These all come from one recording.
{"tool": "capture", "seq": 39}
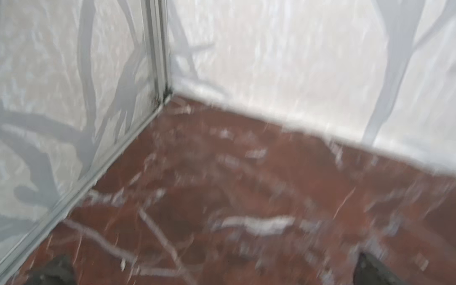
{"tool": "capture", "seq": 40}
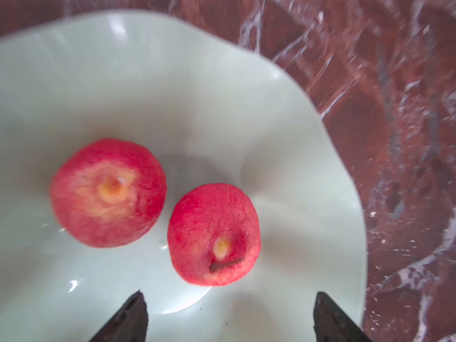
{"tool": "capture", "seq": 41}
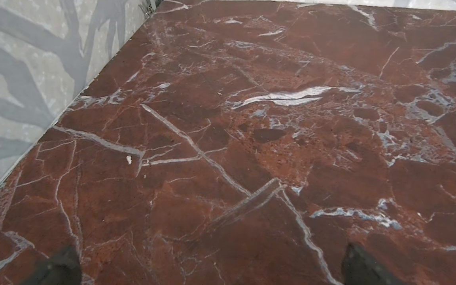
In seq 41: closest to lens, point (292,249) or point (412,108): point (292,249)
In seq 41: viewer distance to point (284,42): 0.31 meters
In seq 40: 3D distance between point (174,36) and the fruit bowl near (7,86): 0.08 meters
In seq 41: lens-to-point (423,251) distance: 0.18 meters
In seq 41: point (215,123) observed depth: 0.25 meters
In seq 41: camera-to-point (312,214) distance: 0.19 meters
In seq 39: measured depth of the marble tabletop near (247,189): 0.39 meters
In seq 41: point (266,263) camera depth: 0.18 meters
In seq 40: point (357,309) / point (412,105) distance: 0.18 meters
